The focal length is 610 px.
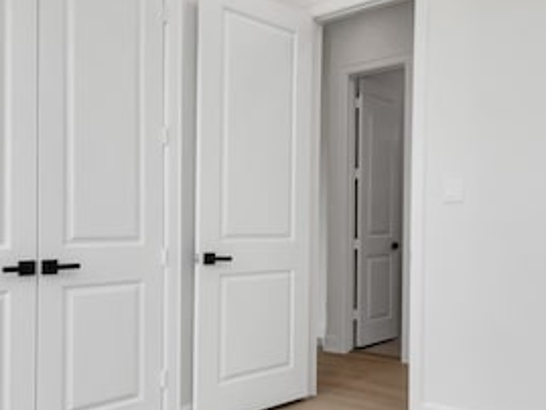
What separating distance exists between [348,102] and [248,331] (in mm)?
2667

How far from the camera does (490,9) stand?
3002 mm

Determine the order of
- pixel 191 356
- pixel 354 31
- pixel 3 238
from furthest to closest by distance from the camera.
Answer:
pixel 354 31
pixel 191 356
pixel 3 238

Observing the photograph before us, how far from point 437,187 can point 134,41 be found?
5.48 ft

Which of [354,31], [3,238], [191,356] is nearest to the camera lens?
[3,238]

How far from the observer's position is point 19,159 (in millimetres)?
2804

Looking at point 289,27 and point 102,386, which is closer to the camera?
point 102,386

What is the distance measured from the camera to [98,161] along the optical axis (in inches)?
120

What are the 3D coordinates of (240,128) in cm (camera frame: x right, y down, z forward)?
(-15, -41, 350)

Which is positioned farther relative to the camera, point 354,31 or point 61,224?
point 354,31

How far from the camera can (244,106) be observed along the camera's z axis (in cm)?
352

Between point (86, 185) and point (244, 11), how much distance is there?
130 cm

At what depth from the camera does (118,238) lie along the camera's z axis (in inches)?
123

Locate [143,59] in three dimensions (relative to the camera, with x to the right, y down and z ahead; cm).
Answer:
(-60, -70, 323)

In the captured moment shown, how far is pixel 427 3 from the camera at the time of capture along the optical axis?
3281 mm

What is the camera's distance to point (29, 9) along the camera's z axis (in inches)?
112

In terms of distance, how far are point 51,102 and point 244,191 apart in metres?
1.04

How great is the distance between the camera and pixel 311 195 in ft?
12.8

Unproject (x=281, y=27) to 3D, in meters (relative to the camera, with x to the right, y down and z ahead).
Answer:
(0.08, -1.03, 3.70)

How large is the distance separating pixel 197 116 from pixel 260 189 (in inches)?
21.2

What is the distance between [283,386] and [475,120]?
1.91 meters

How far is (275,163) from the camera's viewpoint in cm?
364
